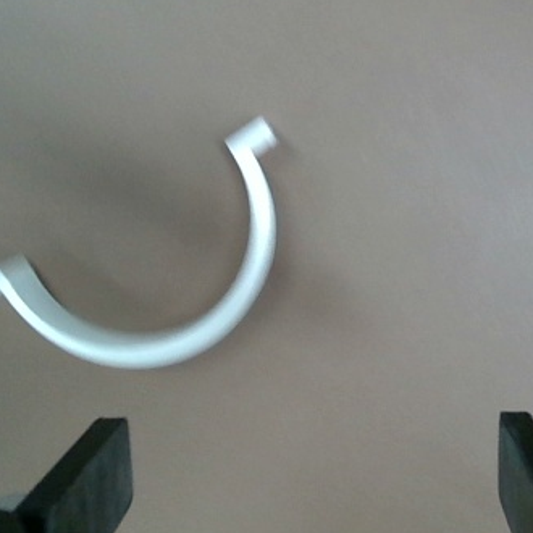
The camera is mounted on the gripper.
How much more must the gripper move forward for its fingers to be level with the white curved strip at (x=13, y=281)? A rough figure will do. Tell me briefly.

Approximately 20 centimetres.

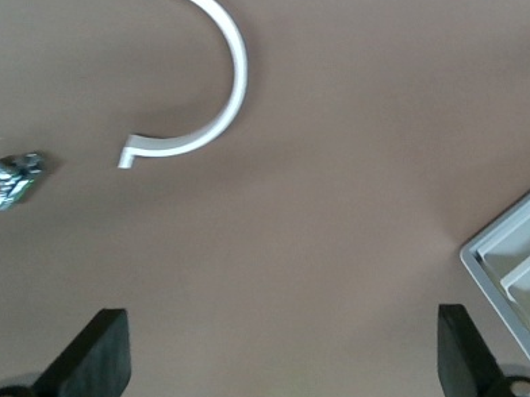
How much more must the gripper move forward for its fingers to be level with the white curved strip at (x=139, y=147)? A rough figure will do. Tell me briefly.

Approximately 32 centimetres.

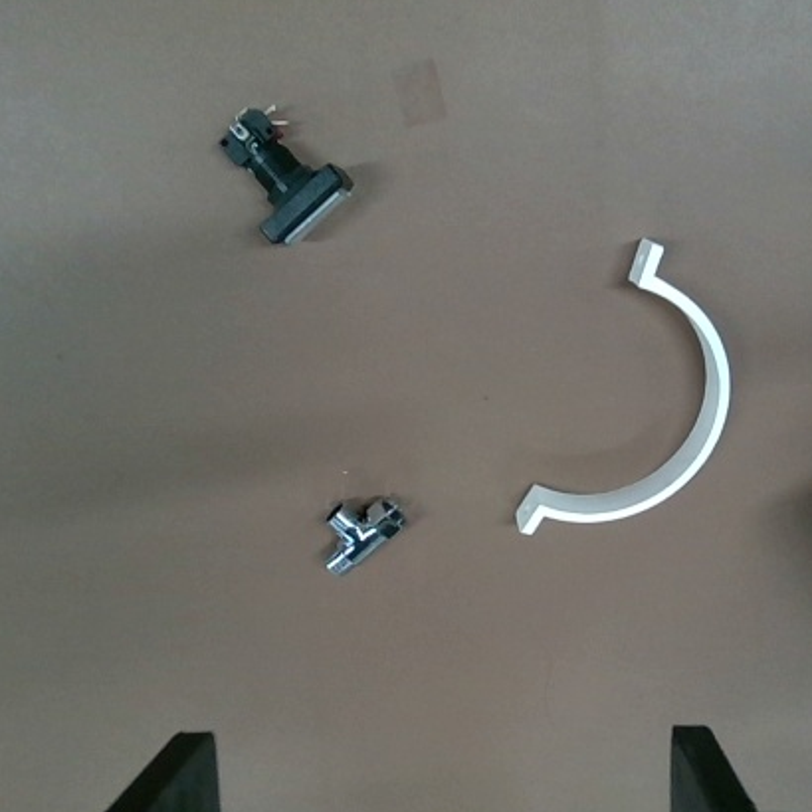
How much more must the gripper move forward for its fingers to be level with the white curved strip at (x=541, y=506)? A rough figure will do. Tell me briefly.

Approximately 33 centimetres.

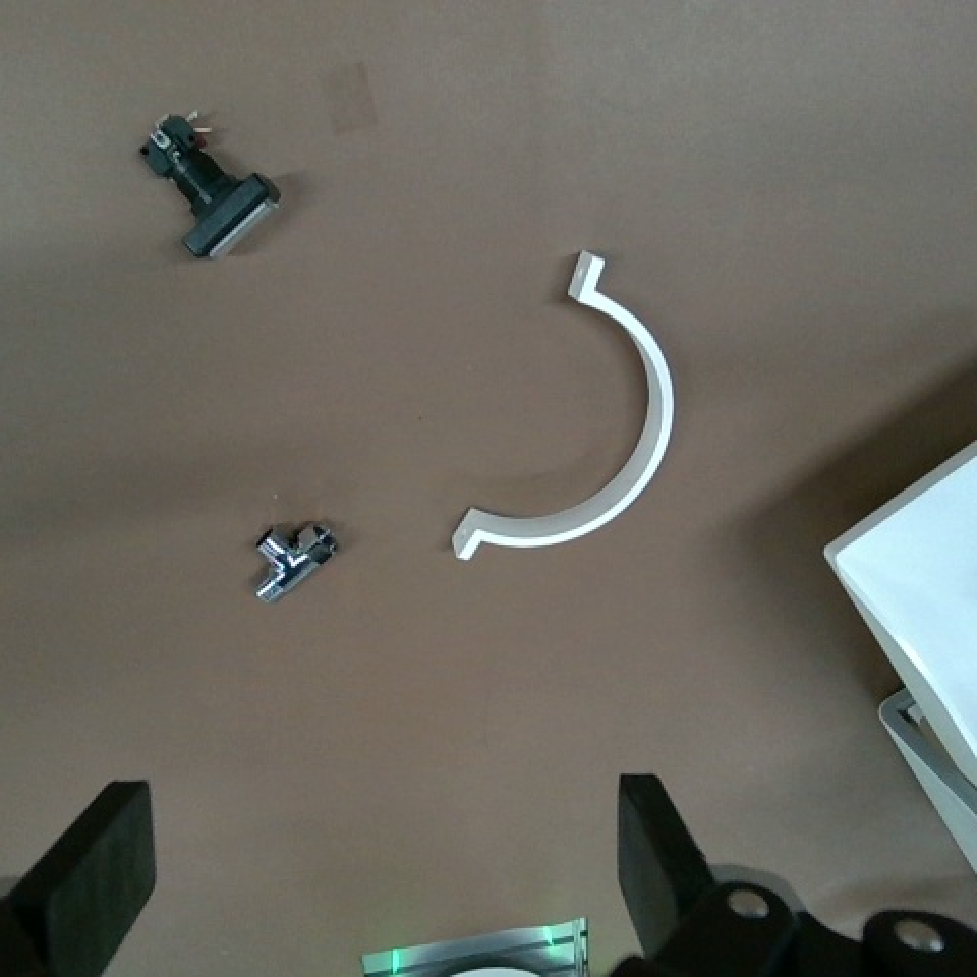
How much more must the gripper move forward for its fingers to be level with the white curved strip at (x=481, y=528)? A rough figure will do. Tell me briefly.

Approximately 33 centimetres.

